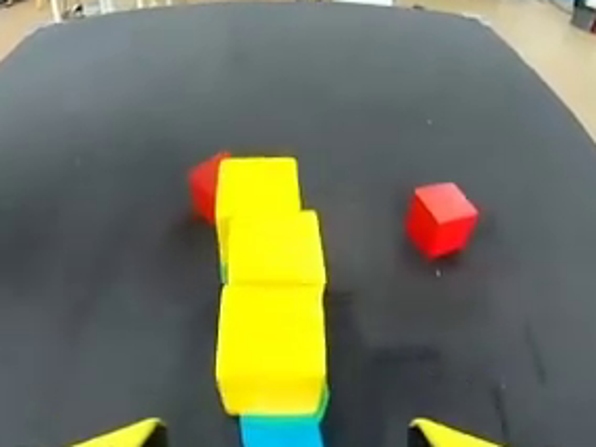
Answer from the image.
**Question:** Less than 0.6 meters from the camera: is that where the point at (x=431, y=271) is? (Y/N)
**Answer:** Y

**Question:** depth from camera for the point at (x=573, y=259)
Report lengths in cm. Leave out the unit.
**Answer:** 26.6

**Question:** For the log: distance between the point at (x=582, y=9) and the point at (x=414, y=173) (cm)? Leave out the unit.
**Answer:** 459.9

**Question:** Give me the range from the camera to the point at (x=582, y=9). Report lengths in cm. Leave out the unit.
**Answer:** 335.6

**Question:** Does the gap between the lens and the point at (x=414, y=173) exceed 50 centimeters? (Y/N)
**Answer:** N

